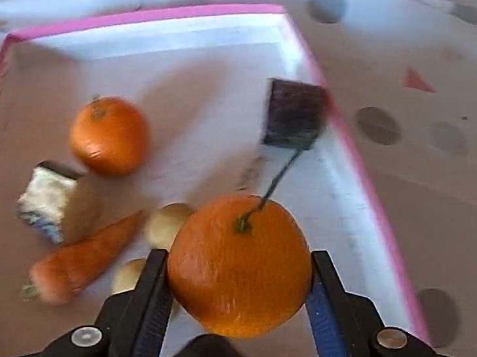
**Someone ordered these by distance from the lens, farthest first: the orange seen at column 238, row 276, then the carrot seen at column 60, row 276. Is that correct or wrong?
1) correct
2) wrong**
2

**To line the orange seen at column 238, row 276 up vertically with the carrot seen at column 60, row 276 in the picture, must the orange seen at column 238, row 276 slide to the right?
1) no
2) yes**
1

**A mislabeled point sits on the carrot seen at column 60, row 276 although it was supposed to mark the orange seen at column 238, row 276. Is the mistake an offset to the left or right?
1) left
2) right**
1

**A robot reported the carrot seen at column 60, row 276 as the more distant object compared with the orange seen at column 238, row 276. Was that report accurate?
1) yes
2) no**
1

